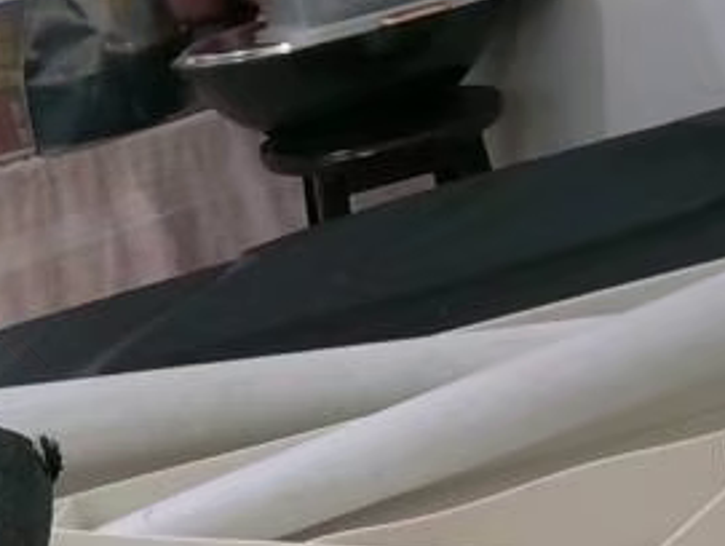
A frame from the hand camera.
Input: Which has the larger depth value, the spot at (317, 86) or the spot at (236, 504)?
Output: the spot at (317, 86)
